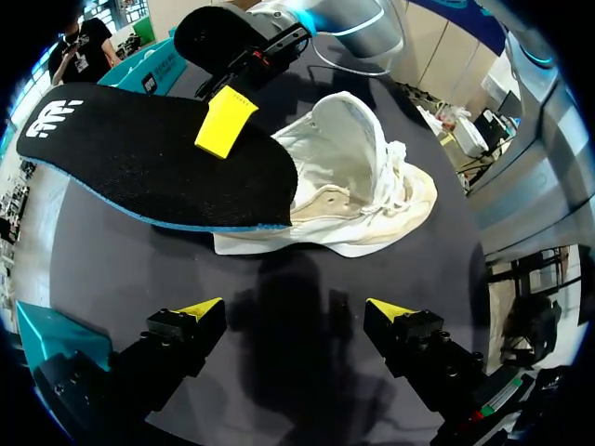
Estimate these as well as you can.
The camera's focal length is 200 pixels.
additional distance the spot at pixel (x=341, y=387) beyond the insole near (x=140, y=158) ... 10.3 cm.
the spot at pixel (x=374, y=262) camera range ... 22.5 cm.
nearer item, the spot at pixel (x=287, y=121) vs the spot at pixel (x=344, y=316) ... The spot at pixel (x=344, y=316).
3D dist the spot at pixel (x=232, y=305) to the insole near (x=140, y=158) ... 18.0 cm.
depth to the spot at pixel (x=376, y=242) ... 20.4 cm.
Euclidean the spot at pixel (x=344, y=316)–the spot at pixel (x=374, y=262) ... 7.5 cm.
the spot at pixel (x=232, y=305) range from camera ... 20.1 cm.
